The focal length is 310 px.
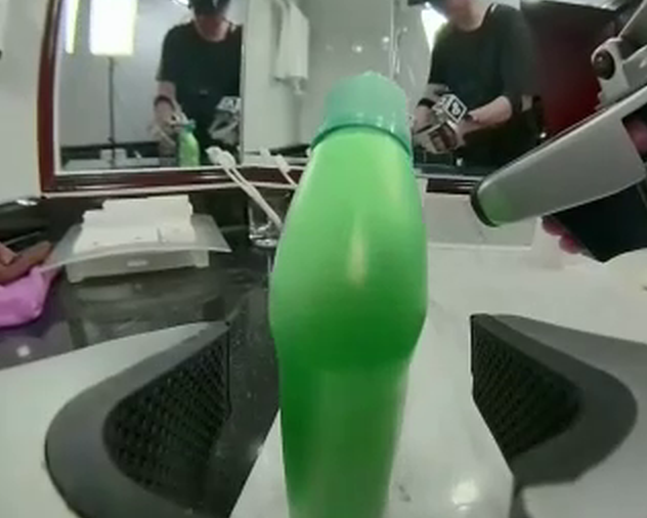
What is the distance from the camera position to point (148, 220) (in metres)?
0.489

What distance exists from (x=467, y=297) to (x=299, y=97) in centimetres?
176.7

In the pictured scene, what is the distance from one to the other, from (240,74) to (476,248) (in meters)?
0.575

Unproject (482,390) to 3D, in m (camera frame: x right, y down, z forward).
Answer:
(0.060, 0.055, 0.115)

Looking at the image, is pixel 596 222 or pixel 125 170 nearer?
pixel 596 222

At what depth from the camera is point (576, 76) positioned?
1393 millimetres

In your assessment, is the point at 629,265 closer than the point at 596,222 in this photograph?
No

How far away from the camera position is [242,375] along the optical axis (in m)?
0.289

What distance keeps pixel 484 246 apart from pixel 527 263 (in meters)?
0.087

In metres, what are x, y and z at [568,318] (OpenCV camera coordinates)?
(0.293, 0.090, 0.324)

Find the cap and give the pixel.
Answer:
(367, 105)

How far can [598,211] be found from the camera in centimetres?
12.4

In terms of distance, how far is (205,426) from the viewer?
11.0cm

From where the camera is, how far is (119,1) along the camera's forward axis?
421mm

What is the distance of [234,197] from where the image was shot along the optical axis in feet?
2.009

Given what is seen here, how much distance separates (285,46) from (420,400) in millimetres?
1621

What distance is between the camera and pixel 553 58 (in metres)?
1.390

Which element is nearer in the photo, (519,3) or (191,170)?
(191,170)
